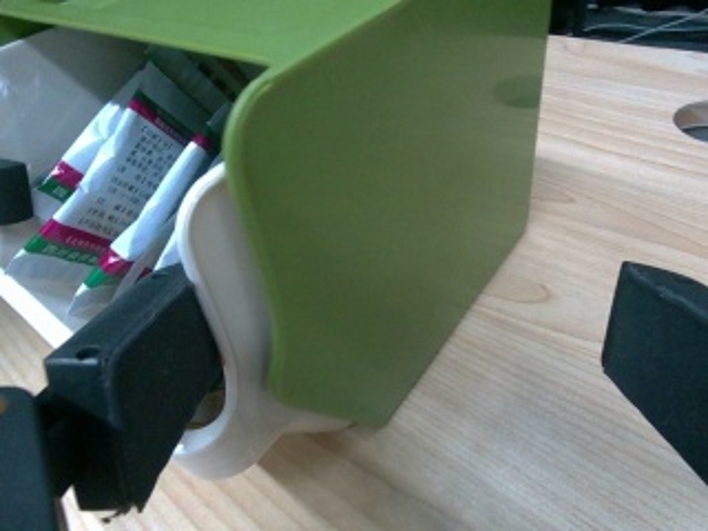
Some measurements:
more remote of the surface at (x=494, y=330) and the surface at (x=368, y=302) ... the surface at (x=494, y=330)
the surface at (x=507, y=63) distance to camera ... 14.6 centimetres
the surface at (x=313, y=470) distance to camera ... 16.1 centimetres
nearer to lens (the surface at (x=629, y=257) / the surface at (x=266, y=51)) ... the surface at (x=266, y=51)
depth at the surface at (x=76, y=89) ... 16.9 centimetres
range the surface at (x=313, y=470) to the surface at (x=507, y=63) ... 14.5 centimetres
3D dist the surface at (x=629, y=257) to the surface at (x=76, y=89) ... 22.6 centimetres
